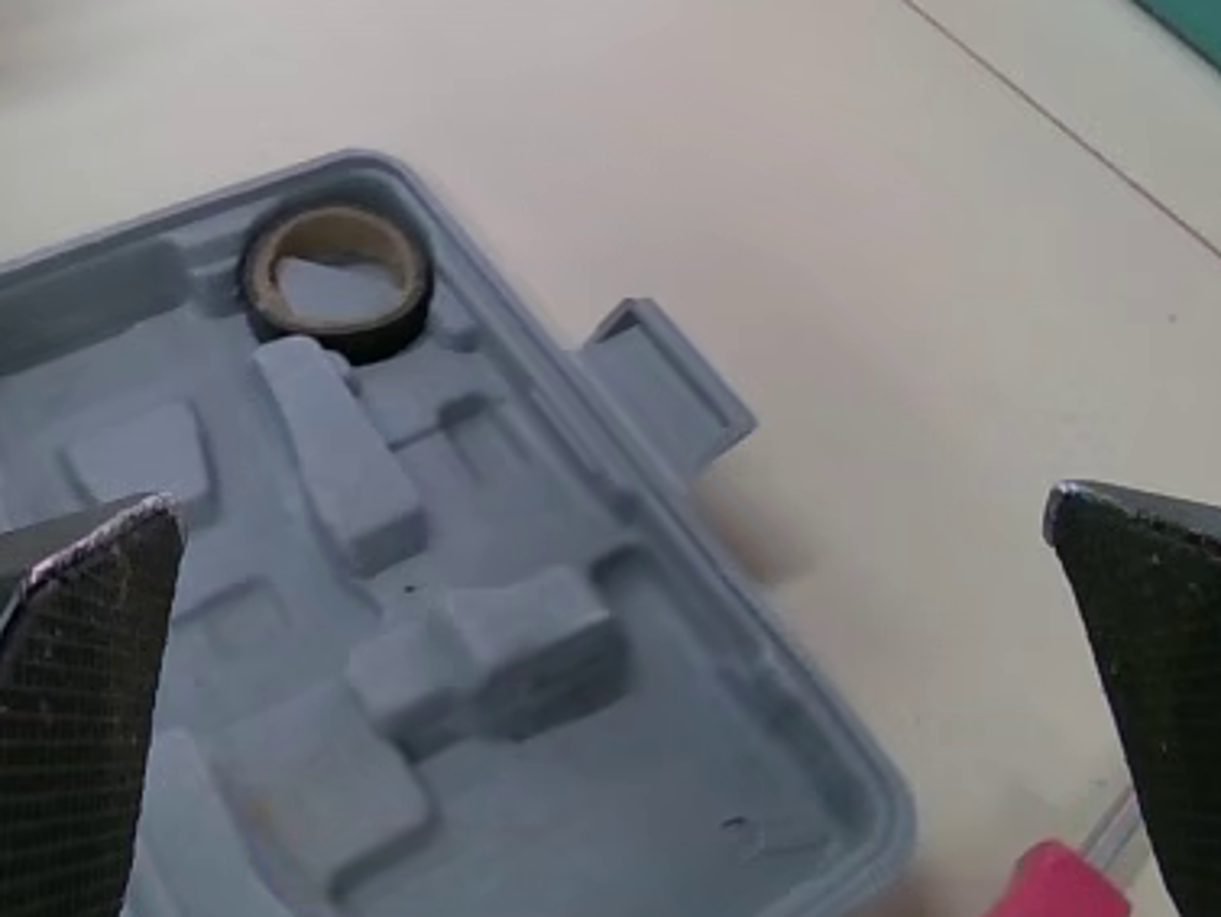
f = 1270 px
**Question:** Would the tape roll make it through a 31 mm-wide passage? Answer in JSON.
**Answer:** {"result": false}

